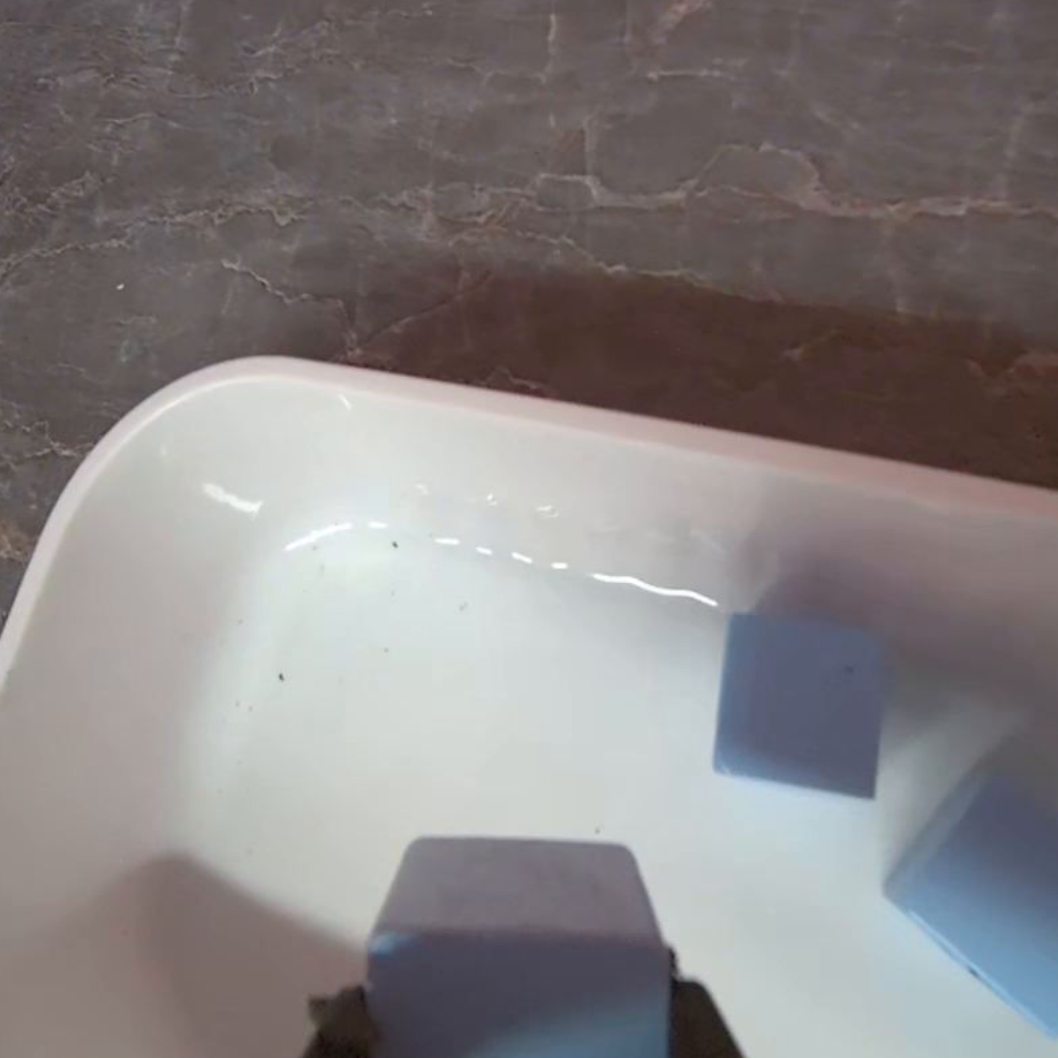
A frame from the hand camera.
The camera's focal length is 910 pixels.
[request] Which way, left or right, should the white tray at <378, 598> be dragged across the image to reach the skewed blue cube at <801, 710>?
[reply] right
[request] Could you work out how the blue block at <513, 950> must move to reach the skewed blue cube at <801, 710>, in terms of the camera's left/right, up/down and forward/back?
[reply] 5.7 cm to the right; 0.5 cm up; 8.8 cm forward
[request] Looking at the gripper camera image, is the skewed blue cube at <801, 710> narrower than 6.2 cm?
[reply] yep
